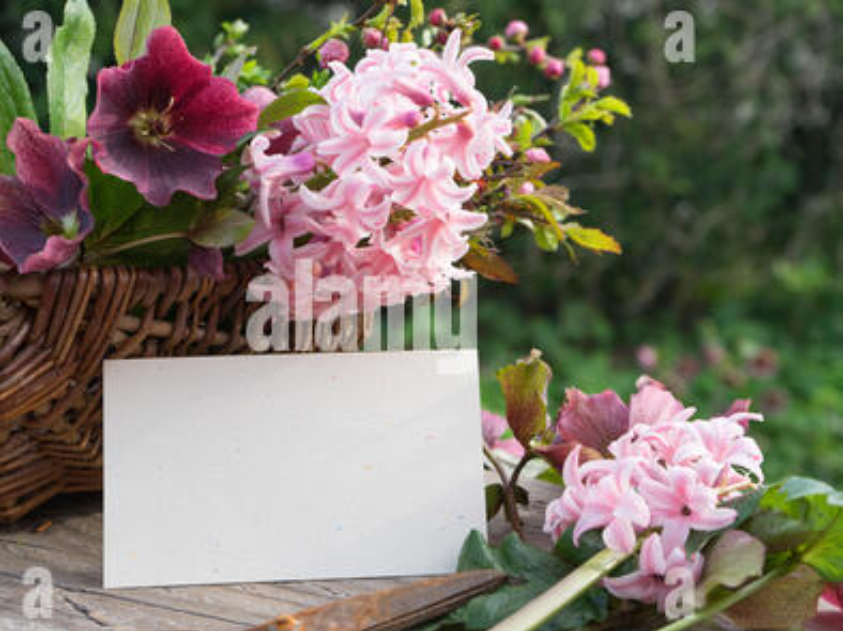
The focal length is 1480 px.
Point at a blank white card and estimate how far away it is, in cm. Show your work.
Location: (289, 467)
Endpoints: (105, 480), (478, 454)
Apparent span = √((478 - 105)² + (480 - 454)²) = 374 px
Actual span ≈ 17.1 cm
Distance = focal length · actual span / apparent span = 1480 · 17.1 / 374 = 67.7 cm
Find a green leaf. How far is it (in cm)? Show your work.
Location: (520, 587)
Endpoints: (458, 567), (606, 604)
Apparent span = √((606 - 458)² + (604 - 567)²) = 153 px
Actual span ≈ 6.5 cm
Distance = focal length · actual span / apparent span = 1480 · 6.5 / 153 = 62.9 cm
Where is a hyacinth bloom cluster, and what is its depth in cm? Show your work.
Location: (379, 172)
Endpoints: (281, 276), (491, 52)
Apparent span = √((491 - 281)² + (276 - 52)²) = 307 px
Actual span ≈ 13.1 cm
Distance = focal length · actual span / apparent span = 1480 · 13.1 / 307 = 63.2 cm
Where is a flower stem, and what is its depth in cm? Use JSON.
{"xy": [555, 597], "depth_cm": 60.1}
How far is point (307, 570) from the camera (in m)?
0.67
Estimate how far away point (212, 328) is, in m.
0.69
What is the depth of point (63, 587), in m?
0.66
